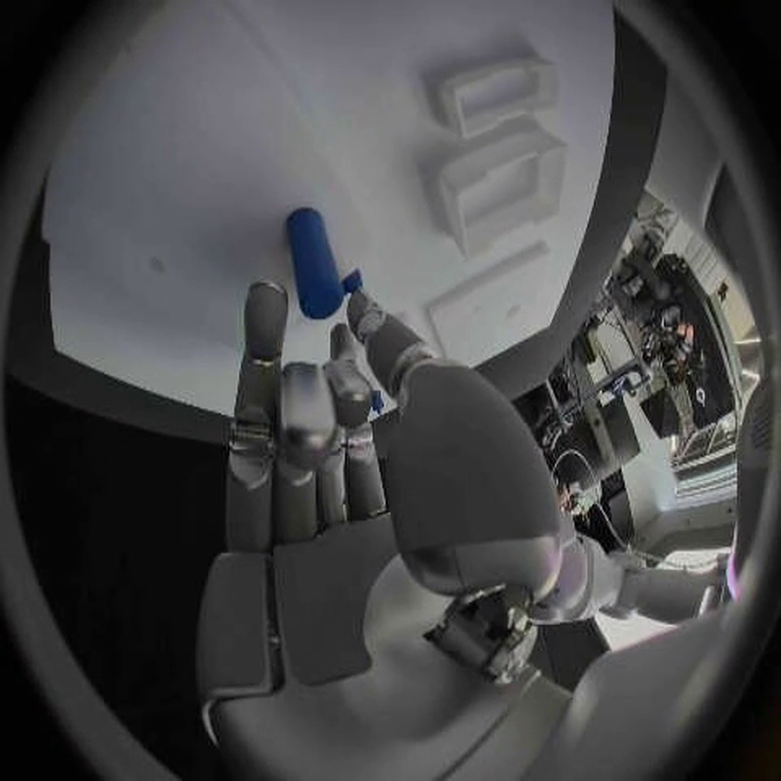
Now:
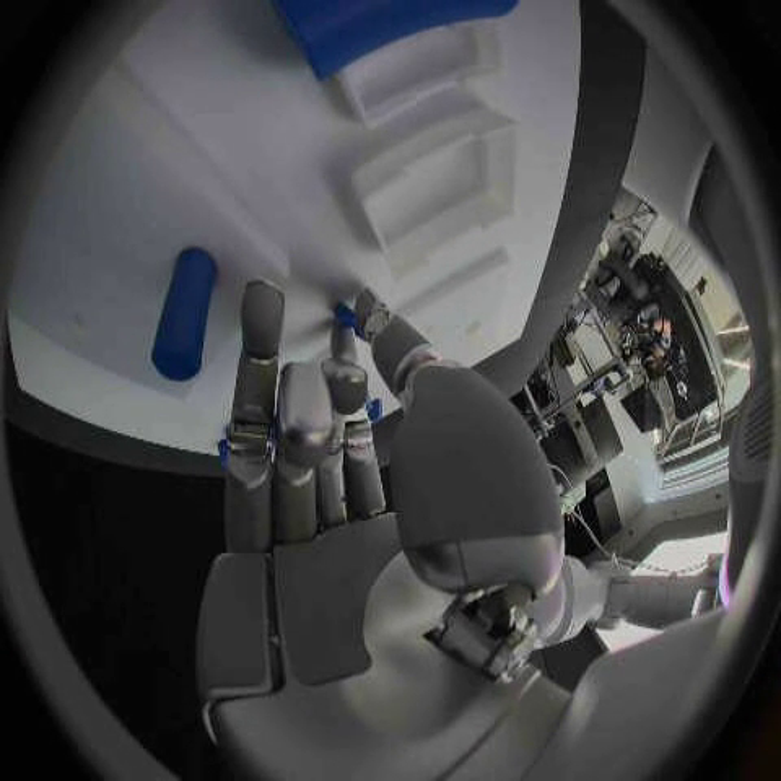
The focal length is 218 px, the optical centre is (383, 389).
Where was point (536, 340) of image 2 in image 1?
[563, 332]
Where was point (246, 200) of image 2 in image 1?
[354, 174]
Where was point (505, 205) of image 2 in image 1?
[553, 208]
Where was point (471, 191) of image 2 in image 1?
[525, 193]
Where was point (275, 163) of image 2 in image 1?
[385, 148]
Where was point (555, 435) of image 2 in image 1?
[574, 432]
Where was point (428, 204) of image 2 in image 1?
[493, 201]
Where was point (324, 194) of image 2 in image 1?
[418, 181]
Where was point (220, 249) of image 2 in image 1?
[332, 211]
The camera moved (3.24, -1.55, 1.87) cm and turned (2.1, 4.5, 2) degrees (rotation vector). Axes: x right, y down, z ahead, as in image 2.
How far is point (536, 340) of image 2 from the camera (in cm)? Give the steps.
In image 1: (563, 332)
Lens distortion: too large to triangulate
Depth by eye ≈ 31.3 cm
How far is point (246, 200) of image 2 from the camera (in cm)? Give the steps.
In image 1: (354, 174)
Lens distortion: too large to triangulate
Depth by eye ≈ 6.4 cm
